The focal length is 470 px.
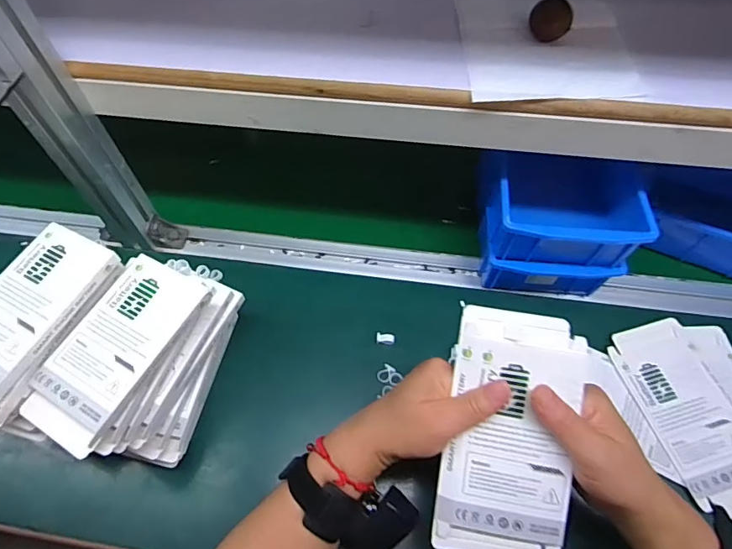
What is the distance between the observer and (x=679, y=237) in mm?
539

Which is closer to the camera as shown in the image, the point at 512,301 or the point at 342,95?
the point at 342,95

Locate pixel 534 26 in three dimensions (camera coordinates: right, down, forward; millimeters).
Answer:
(136, -203, 385)

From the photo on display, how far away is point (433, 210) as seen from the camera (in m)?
0.664

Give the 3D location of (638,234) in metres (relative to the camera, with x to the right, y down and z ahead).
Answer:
(0.237, -0.036, 0.426)

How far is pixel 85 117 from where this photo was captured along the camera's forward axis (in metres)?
0.408

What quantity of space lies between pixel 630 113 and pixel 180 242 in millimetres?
470

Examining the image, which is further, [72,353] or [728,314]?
[728,314]

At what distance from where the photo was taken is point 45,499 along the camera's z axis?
0.408 metres

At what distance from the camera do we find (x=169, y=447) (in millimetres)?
410

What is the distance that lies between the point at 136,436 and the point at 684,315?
54.4 centimetres

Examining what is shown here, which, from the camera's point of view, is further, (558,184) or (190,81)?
(558,184)

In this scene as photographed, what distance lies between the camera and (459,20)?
1.313ft

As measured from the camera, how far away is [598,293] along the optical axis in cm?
52.7

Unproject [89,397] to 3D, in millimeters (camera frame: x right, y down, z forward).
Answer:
(-207, 92, 342)

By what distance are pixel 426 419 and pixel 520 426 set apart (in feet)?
0.220

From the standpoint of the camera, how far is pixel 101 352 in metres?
0.360

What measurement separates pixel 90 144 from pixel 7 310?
16.3cm

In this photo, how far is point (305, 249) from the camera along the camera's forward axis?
564mm

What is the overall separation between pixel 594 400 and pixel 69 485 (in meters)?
0.444

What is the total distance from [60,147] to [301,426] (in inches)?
13.41

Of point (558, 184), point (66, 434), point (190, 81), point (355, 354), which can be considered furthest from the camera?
point (558, 184)

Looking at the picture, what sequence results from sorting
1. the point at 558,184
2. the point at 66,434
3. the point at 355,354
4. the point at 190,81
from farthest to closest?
the point at 558,184, the point at 355,354, the point at 190,81, the point at 66,434
